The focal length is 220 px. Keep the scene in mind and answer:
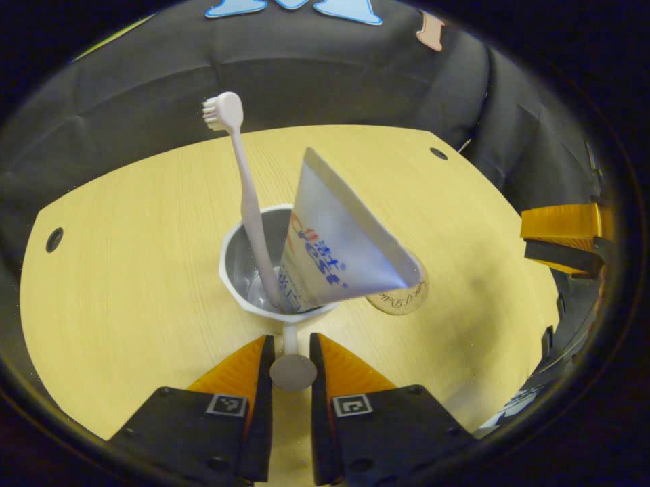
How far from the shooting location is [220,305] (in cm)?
18.3

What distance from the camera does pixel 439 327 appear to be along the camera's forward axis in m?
0.21

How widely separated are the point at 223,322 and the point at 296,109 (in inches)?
20.63

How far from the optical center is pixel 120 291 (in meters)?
0.16

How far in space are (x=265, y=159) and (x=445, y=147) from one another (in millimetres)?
566

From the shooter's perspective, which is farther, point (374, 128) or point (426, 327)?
point (374, 128)

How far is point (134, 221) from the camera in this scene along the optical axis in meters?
0.22

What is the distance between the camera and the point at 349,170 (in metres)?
0.34

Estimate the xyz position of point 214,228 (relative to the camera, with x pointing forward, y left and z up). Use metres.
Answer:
(0.233, 0.131, 0.020)

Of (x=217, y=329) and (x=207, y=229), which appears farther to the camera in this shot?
(x=207, y=229)

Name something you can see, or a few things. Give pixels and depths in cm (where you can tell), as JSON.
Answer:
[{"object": "round coaster", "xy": [401, 297]}, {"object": "wooden desk", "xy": [124, 270], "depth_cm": 17.3}]

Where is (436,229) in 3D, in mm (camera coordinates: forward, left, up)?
(301, -174, 24)

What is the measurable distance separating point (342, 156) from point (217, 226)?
264 mm

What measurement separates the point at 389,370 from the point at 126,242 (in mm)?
362

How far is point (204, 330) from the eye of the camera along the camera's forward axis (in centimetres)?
16.4

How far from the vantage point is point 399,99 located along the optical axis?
489 mm

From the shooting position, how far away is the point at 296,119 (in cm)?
45.3
